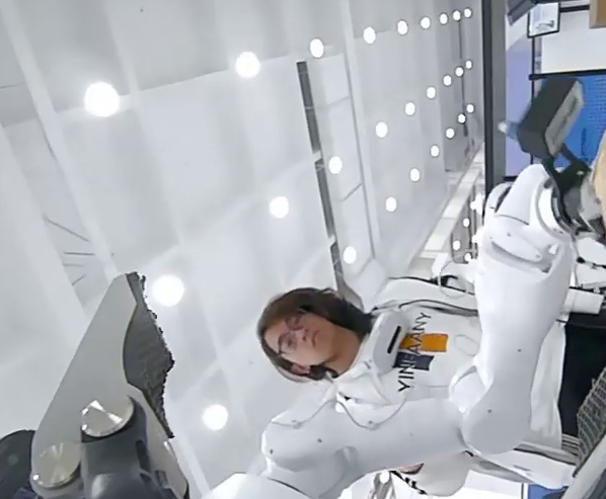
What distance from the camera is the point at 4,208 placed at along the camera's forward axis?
330.2 cm

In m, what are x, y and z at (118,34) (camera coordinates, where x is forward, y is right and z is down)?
(3.825, -1.374, -1.570)

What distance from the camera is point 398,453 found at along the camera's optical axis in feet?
2.334

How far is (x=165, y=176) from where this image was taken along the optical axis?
13.385ft

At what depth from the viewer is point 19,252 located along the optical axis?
3.367 m

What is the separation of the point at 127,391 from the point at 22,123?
154.80 inches

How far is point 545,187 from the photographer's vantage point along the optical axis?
1.488ft

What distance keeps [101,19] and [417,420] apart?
3955 mm

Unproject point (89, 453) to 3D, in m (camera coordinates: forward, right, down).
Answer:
(0.082, -0.034, 0.033)

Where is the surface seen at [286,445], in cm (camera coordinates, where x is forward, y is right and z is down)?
(71.3, -3.2, 28.7)

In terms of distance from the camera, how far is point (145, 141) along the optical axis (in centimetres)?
397.3

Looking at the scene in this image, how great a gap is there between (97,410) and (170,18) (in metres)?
4.505

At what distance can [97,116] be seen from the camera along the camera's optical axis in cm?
377.1

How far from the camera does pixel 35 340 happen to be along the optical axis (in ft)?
11.262

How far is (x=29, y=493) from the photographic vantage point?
593 millimetres

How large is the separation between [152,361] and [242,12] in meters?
4.903
